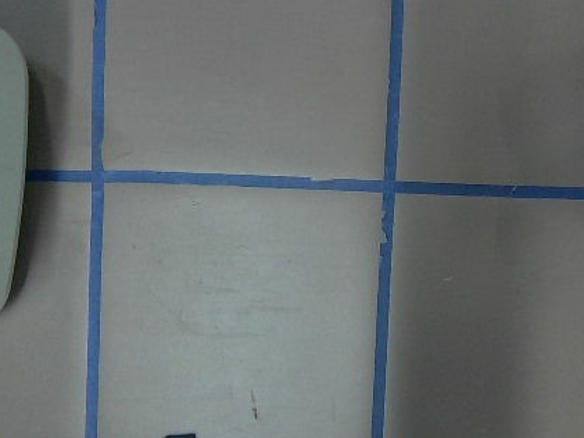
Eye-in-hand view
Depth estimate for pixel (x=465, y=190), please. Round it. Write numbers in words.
fifty-one centimetres
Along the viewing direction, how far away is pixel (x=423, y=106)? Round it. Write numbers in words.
fifty-one centimetres
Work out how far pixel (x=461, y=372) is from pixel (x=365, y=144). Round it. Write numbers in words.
twenty centimetres
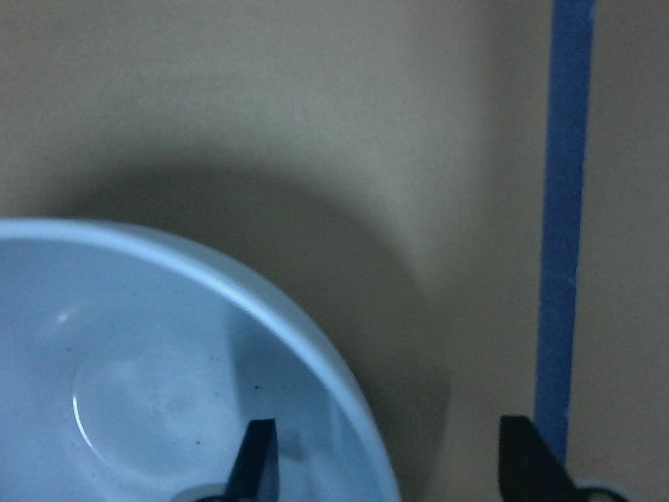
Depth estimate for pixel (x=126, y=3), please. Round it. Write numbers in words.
fourteen centimetres
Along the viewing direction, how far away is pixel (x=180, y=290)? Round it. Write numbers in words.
sixteen centimetres
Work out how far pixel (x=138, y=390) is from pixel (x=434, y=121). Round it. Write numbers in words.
eleven centimetres
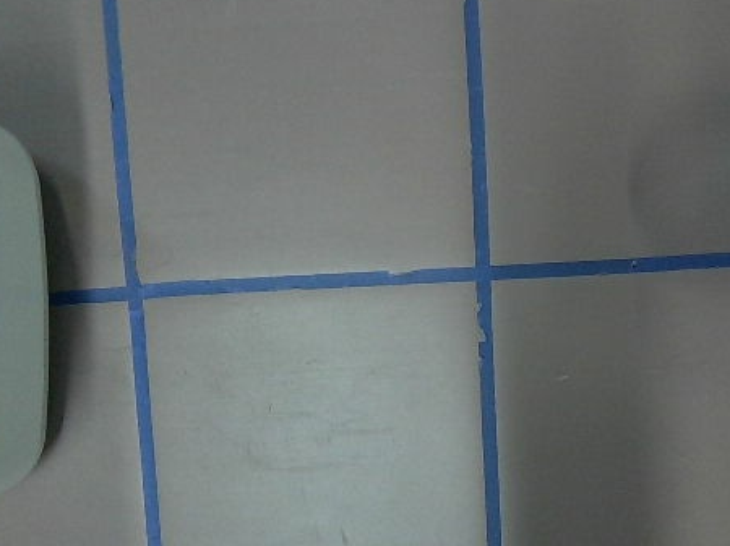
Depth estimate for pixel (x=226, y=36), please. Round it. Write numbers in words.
fifty-two centimetres
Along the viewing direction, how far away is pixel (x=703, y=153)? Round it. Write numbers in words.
forty-nine centimetres
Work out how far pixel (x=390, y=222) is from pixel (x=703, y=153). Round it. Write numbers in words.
twenty-one centimetres
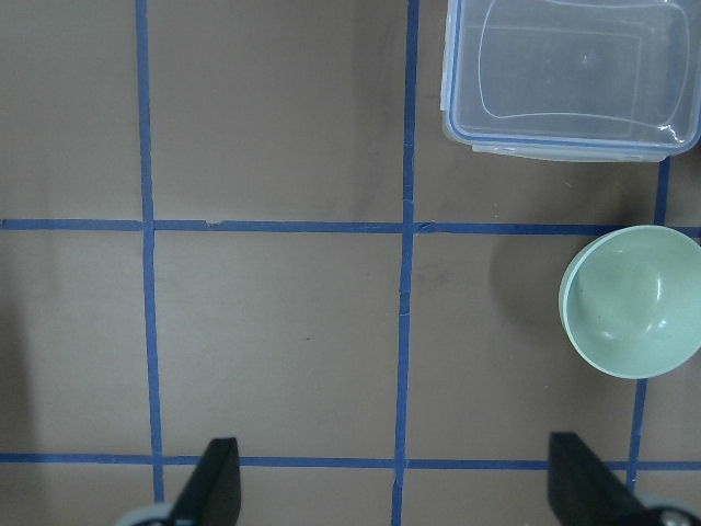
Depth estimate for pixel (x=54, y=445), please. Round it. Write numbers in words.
fifty-one centimetres
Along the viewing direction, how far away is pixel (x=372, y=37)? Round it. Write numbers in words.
forty-six centimetres
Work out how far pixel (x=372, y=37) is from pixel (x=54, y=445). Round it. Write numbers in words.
fifty-one centimetres
